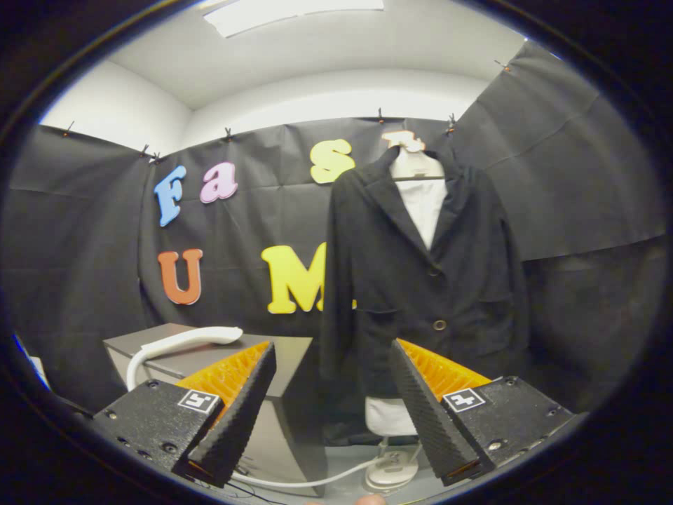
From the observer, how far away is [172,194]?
2.978 feet

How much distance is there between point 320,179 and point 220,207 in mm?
470

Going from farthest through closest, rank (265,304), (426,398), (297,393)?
(265,304) > (297,393) > (426,398)

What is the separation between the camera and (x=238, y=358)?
0.11m

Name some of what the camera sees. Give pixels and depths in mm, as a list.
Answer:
- white mannequin torso (424,200): 441 mm
- grey cabinet (294,355): 460 mm
- white garment steamer (188,338): 392 mm
- dark jacket (434,273): 406 mm

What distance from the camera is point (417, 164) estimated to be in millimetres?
471

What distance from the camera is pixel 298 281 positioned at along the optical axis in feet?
2.81

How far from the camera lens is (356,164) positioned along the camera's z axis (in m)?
0.88

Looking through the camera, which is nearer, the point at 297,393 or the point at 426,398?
the point at 426,398

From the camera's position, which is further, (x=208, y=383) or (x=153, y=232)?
(x=153, y=232)

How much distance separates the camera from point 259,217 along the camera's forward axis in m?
0.89

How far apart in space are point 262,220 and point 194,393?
885 mm

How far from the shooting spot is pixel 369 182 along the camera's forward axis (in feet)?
1.56

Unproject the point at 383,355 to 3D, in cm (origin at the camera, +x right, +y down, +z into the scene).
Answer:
(9.3, 23.0, 39.2)

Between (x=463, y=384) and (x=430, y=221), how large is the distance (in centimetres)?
39.3

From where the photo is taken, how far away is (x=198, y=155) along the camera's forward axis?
0.93 m

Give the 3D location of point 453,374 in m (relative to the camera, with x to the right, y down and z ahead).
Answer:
(0.060, 0.072, 0.088)

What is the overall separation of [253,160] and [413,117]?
0.84m
